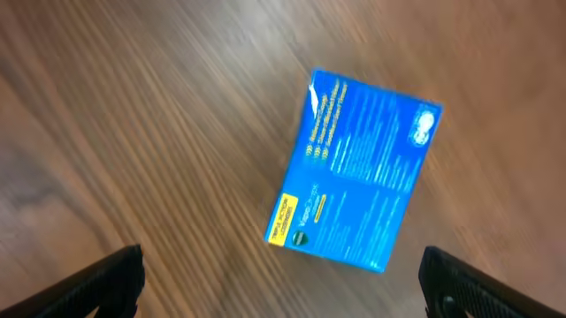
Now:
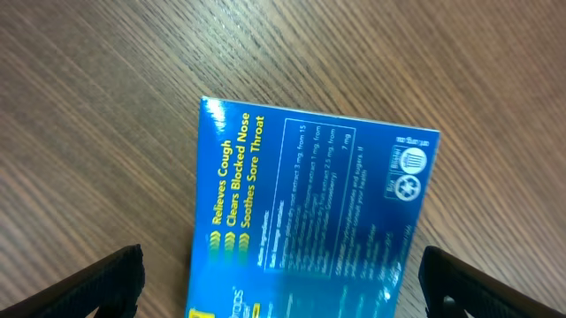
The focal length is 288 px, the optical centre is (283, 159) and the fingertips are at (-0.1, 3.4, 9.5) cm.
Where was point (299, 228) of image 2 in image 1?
[357, 151]
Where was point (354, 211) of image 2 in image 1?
[389, 146]
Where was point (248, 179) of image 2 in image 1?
[334, 118]
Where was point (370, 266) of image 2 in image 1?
[393, 180]
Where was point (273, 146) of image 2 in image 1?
[350, 101]
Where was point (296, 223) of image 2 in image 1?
[356, 147]
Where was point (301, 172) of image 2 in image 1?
[363, 118]
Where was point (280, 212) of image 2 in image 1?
[348, 139]
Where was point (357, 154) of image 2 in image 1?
[395, 113]
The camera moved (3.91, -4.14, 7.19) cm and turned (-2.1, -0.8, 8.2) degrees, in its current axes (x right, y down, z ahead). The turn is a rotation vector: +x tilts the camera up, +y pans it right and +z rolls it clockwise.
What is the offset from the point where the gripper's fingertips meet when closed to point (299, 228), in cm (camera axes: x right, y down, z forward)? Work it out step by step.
In image 1: (357, 151)
Lens distortion: small
Corrected for the turn = (357, 151) rotated by (2.1, 0.8, -8.2) degrees = (359, 130)
Parallax in y = 130 − 228 = -98 px
Pixels from centre = 130 − 159 = -29 px
Depth = (focal length × move down − pixels from centre × move ahead) ÷ parallax = (288 × (-4.14) − (-29) × 7.19) ÷ (-98) = (-1192.32 − (-208.51)) ÷ (-98) = -983.81 ÷ (-98) = 10.0 cm
Right of the camera = (x − centre x) × depth ÷ focal length = (299 − 283) × 10.0 ÷ 288 = 0.6 cm
Down from the camera = (y − centre y) × depth ÷ focal length = (228 − 159) × 10.0 ÷ 288 = 2.4 cm
From the fingertips = (right, down, depth) − fingertips = (0.6, 2.4, 10.0) − (-0.1, 3.4, 9.5) = (0.7, -1.0, 0.5) cm
Between the fingers? maybe
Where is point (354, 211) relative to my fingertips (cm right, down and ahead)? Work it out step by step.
In image 1: (389, 146)
Lens distortion: small
Corrected for the turn = (389, 146) rotated by (2.1, 0.8, -8.2) degrees = (390, 120)
Parallax in y = 120 − 211 = -91 px
Pixels from centre = 120 − 159 = -39 px
Depth = (focal length × move down − pixels from centre × move ahead) ÷ parallax = (288 × (-4.14) − (-39) × 7.19) ÷ (-91) = (-1192.32 − (-280.41)) ÷ (-91) = -911.91 ÷ (-91) = 10.0 cm
Right of the camera = (x − centre x) × depth ÷ focal length = (354 − 283) × 10.0 ÷ 288 = 2.5 cm
Down from the camera = (y − centre y) × depth ÷ focal length = (211 − 159) × 10.0 ÷ 288 = 1.8 cm
From the fingertips = (right, down, depth) − fingertips = (2.5, 1.8, 10.0) − (-0.1, 3.4, 9.5) = (2.6, -1.6, 0.5) cm
Between the fingers? maybe
